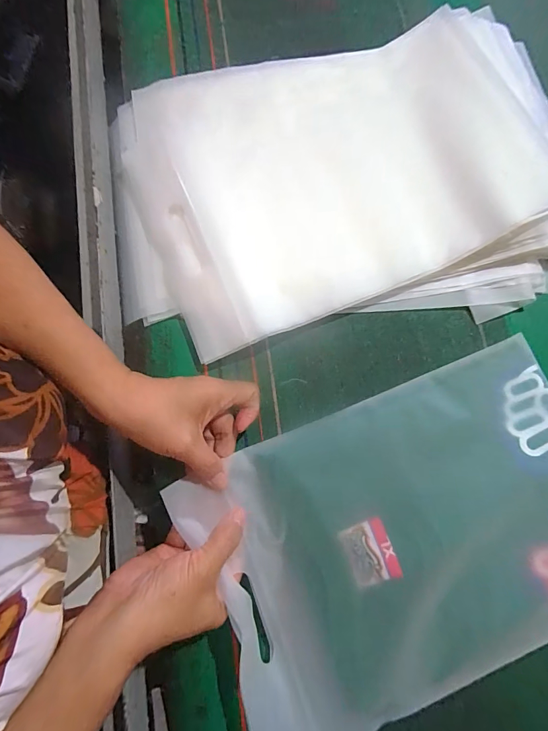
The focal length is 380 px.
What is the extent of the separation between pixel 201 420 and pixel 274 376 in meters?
0.092

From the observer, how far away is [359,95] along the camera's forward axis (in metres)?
0.412

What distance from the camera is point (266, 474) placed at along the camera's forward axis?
0.330 m

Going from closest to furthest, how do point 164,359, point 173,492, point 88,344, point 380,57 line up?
point 88,344 < point 173,492 < point 164,359 < point 380,57

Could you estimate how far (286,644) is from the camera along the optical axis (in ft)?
0.976

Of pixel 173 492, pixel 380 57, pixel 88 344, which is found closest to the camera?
pixel 88 344

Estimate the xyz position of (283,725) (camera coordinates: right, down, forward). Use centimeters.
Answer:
(0.7, 27.3, 27.9)

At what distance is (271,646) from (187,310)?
0.298 metres

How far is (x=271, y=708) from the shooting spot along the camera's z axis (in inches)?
11.05

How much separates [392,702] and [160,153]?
21.19 inches

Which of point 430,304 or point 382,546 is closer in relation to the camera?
point 382,546

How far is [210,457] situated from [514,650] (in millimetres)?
299

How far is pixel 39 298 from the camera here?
0.282 meters

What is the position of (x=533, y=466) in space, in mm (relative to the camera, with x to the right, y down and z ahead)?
(232, 92, 335)

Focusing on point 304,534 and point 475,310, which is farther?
point 475,310

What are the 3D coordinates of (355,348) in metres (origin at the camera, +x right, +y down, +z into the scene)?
(0.081, -0.016, 0.374)

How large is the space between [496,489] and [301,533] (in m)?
0.177

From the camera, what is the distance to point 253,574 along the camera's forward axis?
0.307m

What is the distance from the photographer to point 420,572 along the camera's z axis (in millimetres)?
310

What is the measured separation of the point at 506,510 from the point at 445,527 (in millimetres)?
58

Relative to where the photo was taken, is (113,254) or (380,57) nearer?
(113,254)

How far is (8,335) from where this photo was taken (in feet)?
0.896

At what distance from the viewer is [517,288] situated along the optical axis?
37.6 centimetres
